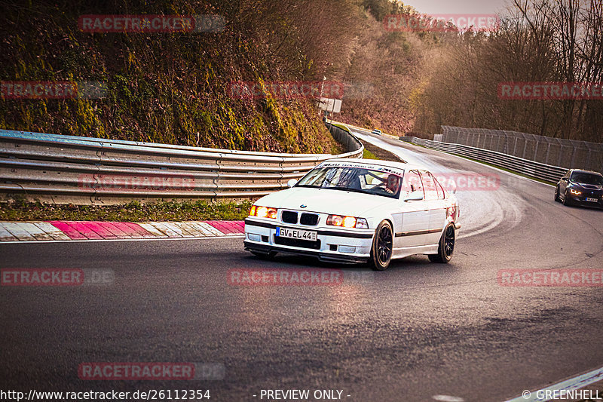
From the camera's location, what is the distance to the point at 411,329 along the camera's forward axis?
19.5ft

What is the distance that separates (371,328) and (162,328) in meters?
1.84

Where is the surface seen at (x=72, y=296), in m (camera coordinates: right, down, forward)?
(-2.09, 0.87, 6.01)

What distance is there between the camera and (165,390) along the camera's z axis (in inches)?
155

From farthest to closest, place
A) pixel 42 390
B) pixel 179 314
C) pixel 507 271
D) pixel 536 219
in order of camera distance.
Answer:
pixel 536 219, pixel 507 271, pixel 179 314, pixel 42 390

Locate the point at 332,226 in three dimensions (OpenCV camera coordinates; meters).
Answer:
(0.40, 0.33, 8.44)

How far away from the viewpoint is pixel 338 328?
18.8ft

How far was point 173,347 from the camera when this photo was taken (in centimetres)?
474

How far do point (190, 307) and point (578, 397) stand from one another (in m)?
3.28

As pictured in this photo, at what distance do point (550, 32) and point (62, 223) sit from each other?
4942 centimetres

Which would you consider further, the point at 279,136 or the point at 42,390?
the point at 279,136

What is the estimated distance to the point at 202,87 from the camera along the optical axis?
61.2 feet

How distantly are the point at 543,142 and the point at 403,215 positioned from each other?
39273mm

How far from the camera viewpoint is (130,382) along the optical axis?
4.03 meters

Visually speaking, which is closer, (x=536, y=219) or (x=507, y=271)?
(x=507, y=271)

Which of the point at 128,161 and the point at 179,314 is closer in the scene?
the point at 179,314

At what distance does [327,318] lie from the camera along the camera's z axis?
6066mm

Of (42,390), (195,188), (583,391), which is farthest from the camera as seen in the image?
(195,188)

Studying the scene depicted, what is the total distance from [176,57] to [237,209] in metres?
6.07

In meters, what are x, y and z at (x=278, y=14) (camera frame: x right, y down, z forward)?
(-0.98, -7.96, 28.17)

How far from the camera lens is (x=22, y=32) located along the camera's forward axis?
13.4 metres

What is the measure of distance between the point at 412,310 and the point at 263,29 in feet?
66.4

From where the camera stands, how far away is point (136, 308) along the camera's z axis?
5.77 meters
